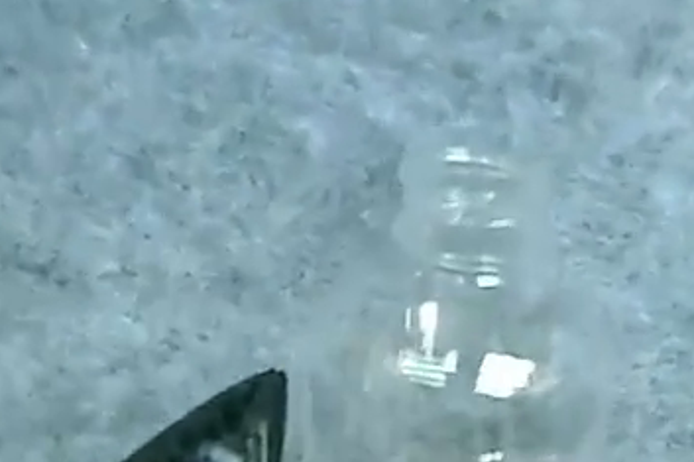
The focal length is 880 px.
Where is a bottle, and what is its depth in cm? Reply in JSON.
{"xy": [455, 441], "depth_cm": 13.9}
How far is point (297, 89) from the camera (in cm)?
12.5
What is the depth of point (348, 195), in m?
0.132
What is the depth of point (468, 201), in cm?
13.1
